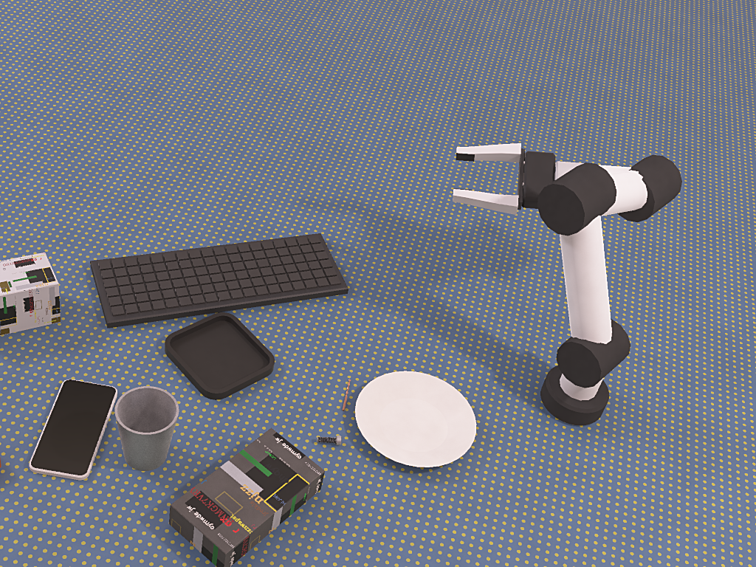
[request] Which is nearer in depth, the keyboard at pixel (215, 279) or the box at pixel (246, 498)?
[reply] box
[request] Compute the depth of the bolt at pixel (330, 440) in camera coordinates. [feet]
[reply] 5
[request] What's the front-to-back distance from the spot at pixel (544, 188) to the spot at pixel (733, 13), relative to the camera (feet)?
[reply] 4
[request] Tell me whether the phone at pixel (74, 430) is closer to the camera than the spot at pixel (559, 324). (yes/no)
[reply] yes
